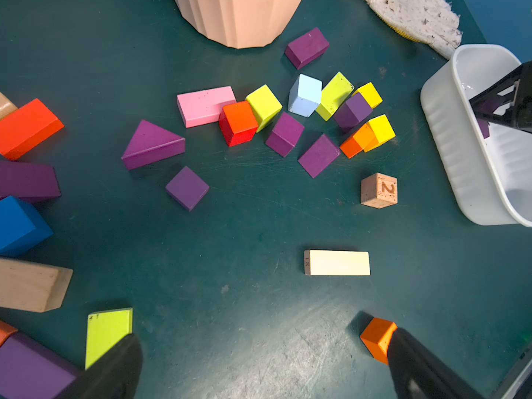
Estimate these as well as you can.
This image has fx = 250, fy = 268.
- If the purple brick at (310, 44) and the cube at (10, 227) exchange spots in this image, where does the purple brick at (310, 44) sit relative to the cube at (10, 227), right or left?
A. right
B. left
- B
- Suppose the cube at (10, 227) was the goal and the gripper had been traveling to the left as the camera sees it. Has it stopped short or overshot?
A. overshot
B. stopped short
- B
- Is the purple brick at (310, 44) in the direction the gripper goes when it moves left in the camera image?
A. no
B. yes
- A
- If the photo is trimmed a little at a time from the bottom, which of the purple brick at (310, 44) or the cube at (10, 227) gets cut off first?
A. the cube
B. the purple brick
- A
